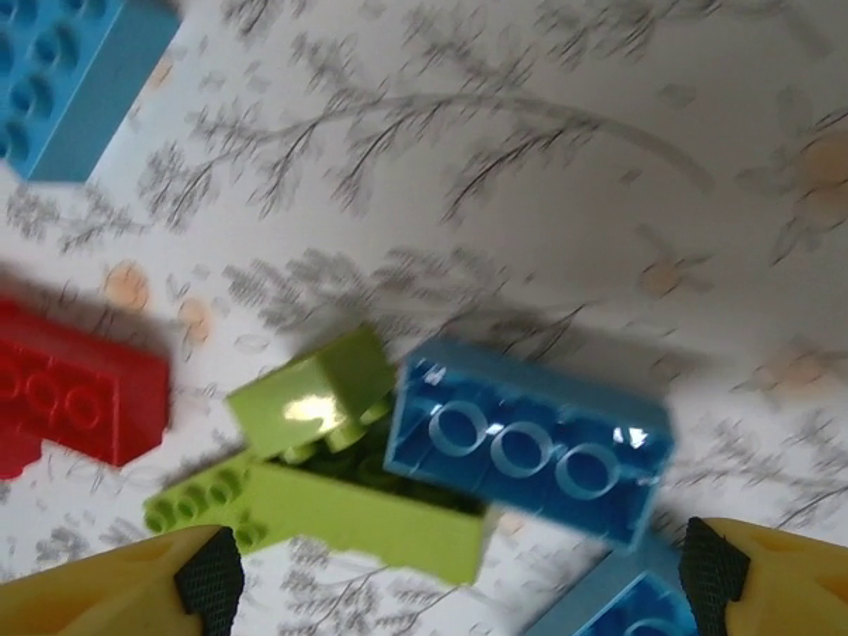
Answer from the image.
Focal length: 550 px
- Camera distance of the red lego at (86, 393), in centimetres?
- The depth is 16.6 cm.
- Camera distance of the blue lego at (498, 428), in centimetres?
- The depth is 13.3 cm.
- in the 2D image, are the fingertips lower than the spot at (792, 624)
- No.
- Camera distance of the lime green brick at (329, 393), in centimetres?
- The depth is 13.3 cm.
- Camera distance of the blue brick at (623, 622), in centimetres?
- The depth is 14.0 cm.
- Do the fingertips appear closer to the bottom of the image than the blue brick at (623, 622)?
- No.
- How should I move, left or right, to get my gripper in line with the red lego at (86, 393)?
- The red lego at (86, 393)? left.
